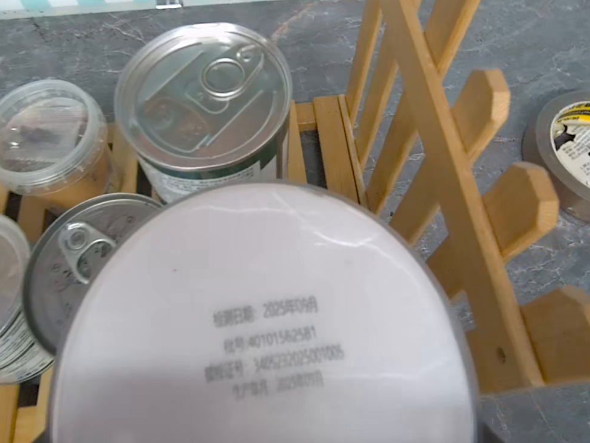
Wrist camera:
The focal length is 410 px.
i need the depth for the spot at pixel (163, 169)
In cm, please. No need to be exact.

16 cm

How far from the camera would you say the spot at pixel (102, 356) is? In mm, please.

85 mm

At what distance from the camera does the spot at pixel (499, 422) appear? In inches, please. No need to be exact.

10 in

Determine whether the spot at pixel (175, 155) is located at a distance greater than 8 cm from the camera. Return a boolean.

True

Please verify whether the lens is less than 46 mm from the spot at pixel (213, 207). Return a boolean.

False

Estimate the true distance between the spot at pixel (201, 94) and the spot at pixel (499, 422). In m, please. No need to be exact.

0.25 m

